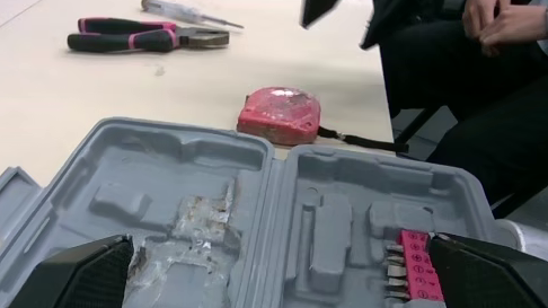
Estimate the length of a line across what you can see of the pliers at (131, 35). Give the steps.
Physical size ≈ 15.0 cm
Edges: (69, 35), (229, 35)
Size in the image = 229 - 69 = 160 px
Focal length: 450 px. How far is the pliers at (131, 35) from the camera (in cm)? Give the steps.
Distance = focal length * physical size / size in the image = 450 * 15.0 / 160 = 42.2 cm
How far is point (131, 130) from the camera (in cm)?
29.5
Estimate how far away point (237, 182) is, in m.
0.272
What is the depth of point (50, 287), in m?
0.068
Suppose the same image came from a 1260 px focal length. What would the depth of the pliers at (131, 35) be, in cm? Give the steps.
Distance = focal length * physical size / size in the image = 1260 * 15.0 / 160 = 118.1 cm
